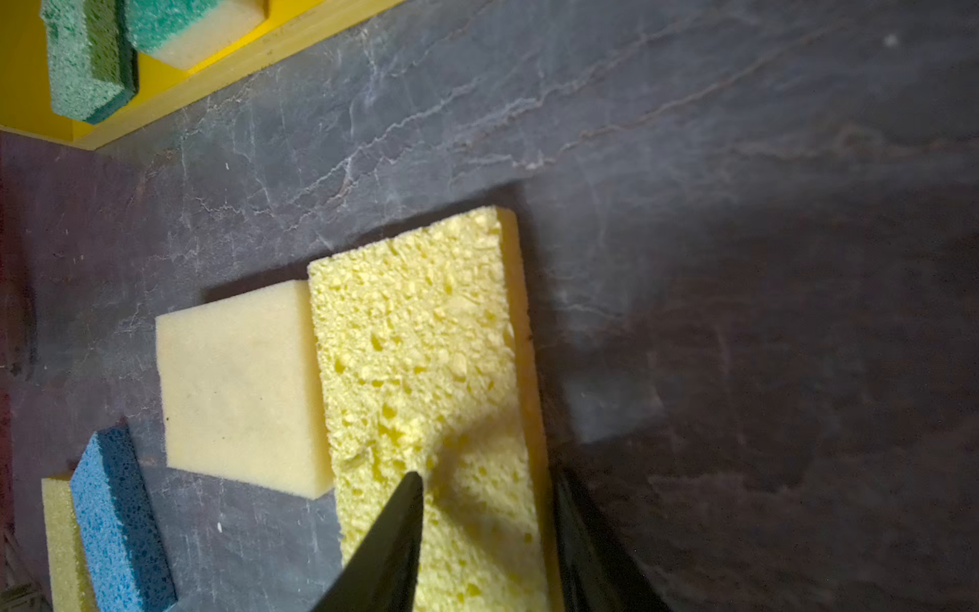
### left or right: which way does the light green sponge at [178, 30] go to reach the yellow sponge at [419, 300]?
right

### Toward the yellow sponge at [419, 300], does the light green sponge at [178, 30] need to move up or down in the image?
down

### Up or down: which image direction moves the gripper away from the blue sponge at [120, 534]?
up

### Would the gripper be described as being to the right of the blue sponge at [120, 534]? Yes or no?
yes

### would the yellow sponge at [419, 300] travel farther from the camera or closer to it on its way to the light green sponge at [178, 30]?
farther

